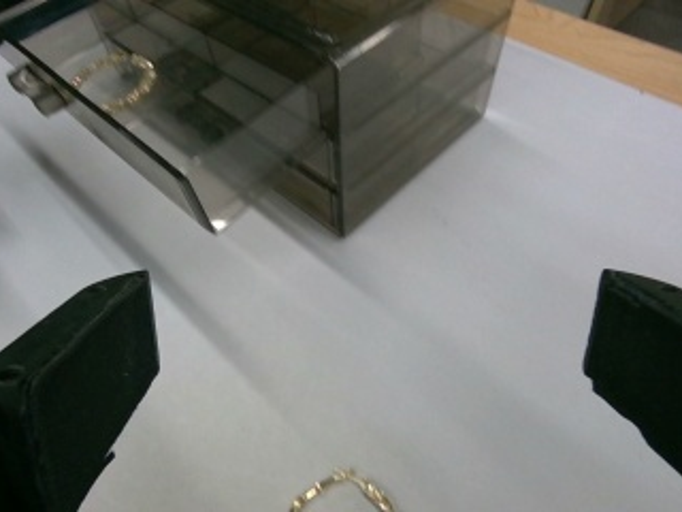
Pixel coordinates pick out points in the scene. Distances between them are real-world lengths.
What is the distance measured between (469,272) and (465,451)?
87mm

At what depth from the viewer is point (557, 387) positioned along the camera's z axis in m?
0.200

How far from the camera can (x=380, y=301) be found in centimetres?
22.7

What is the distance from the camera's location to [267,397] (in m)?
0.201

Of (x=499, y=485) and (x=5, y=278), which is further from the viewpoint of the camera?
(x=5, y=278)

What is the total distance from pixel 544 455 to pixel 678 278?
0.386ft

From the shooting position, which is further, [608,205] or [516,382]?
[608,205]

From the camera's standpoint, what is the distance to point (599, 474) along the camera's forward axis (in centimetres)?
18.0

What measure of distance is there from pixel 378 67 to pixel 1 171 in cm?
26.0

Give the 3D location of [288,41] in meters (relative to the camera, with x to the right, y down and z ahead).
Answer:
(-0.020, -0.083, 0.177)

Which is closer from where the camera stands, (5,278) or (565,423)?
(565,423)

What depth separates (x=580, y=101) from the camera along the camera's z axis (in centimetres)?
30.9

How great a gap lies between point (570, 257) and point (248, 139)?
6.81 inches

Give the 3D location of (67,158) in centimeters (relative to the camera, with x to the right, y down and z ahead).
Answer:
(-17.9, -6.3, 29.6)

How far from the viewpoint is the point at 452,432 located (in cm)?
19.1

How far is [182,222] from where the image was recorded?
0.856 ft

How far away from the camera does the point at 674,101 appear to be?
33.4cm
